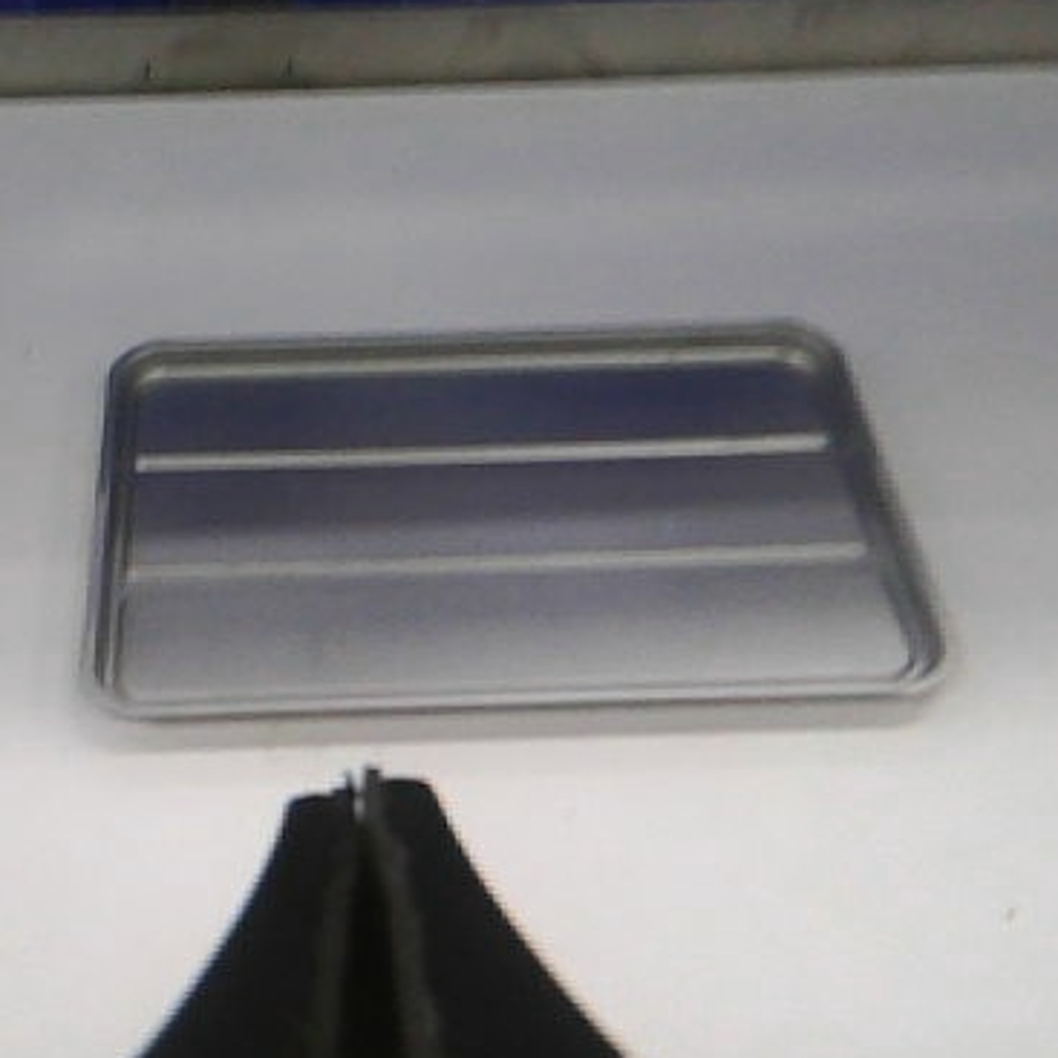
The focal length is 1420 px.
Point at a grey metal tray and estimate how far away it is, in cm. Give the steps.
Location: (592, 517)
Opposite edges: (98, 532), (893, 509)
Size in the image = sqrt((893 - 98)^2 + (532 - 509)^2) = 795 px
Physical size: about 23.6 cm
Depth = focal length * physical size / size in the image = 1420 * 23.6 / 795 = 42.2 cm
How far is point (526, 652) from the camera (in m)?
0.394
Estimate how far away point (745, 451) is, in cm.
44.1
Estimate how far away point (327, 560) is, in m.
0.415
